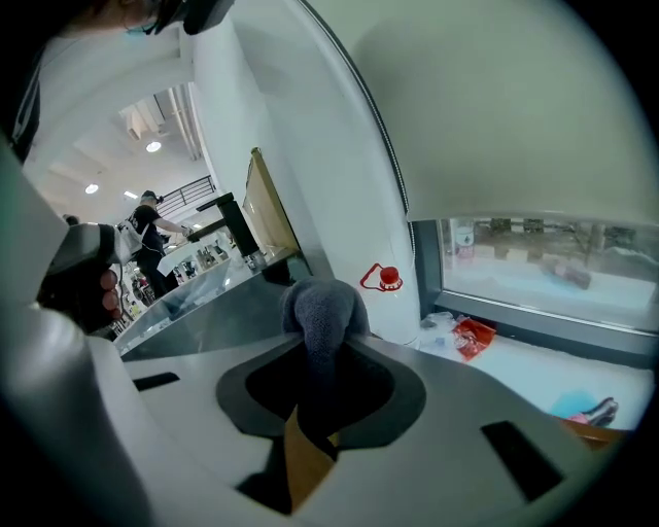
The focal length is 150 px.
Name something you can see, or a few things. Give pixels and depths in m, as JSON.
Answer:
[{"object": "cloth", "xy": [322, 309], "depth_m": 0.095}]

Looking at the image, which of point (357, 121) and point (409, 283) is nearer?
point (357, 121)

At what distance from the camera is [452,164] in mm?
192

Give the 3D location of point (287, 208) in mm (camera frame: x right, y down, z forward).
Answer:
(-76, -92, 267)

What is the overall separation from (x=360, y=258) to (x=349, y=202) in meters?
0.104

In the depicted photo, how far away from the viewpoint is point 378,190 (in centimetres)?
29.2

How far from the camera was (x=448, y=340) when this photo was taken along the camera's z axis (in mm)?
340

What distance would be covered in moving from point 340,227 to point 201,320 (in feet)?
0.775

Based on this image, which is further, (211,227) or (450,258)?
(450,258)

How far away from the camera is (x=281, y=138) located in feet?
0.592

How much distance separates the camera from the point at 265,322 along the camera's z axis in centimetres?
19.2

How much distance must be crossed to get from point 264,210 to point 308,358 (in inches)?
14.39

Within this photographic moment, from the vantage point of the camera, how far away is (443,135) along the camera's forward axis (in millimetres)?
178

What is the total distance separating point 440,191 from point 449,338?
0.386 metres

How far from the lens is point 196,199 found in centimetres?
428.8

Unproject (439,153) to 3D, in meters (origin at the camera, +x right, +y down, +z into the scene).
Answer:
(0.187, -0.181, 0.201)

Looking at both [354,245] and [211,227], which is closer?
[354,245]

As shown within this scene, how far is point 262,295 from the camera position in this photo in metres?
0.188
